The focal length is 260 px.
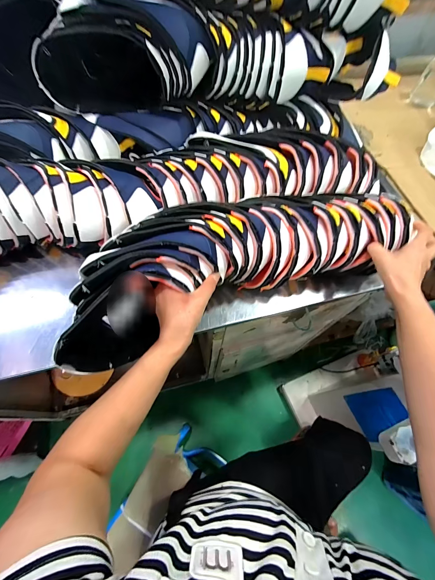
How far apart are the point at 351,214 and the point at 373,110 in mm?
582

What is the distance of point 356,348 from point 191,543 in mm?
1293

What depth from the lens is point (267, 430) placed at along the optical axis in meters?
1.126

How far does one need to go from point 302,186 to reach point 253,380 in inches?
36.86

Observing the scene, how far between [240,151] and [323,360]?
1.118m

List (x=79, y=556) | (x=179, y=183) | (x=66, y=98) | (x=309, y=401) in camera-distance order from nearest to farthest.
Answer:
(x=79, y=556) → (x=179, y=183) → (x=66, y=98) → (x=309, y=401)

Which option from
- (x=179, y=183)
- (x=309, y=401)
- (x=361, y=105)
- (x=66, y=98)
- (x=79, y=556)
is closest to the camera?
(x=79, y=556)

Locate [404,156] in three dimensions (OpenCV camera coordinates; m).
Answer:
(0.483, -0.345, 0.672)

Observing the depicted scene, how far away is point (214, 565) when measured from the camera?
0.191 meters

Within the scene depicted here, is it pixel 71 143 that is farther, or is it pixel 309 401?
pixel 309 401

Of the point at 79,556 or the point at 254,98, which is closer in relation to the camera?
the point at 79,556

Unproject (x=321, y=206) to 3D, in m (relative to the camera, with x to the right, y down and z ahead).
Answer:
(0.160, -0.129, 0.402)

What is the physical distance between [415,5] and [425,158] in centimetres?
60.7

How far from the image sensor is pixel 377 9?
0.446 m

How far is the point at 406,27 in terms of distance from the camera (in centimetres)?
85.7

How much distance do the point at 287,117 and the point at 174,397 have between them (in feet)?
3.639

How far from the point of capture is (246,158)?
0.454 m

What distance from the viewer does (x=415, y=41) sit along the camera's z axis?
0.861 metres

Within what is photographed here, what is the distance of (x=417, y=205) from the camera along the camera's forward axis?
23.37 inches

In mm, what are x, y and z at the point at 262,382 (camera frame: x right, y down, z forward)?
(207, 427, 1198)

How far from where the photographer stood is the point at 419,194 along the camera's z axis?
2.001ft

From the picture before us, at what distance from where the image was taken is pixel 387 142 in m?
0.697

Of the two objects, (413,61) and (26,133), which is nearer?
(26,133)
